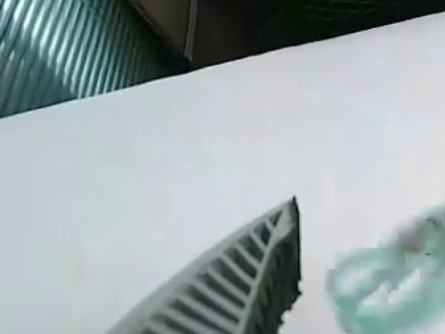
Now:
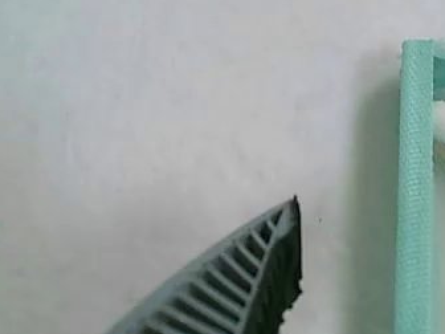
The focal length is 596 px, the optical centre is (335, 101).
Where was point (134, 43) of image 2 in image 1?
hidden
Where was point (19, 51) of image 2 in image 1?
out of view
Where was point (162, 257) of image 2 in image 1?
out of view
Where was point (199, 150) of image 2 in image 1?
out of view
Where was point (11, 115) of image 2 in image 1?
out of view
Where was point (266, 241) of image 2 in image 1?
on the gripper
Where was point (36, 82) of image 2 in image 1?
out of view
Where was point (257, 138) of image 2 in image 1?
out of view
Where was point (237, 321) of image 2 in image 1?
on the gripper
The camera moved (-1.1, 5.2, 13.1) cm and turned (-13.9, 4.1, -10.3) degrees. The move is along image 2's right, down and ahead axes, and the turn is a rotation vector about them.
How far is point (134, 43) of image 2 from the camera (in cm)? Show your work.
Same point in image 1: hidden, so can't triangulate
Depth ≈ 23.3 cm
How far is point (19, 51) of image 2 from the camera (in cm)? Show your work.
Same point in image 1: out of view, so can't triangulate
Depth ≈ 23.5 cm
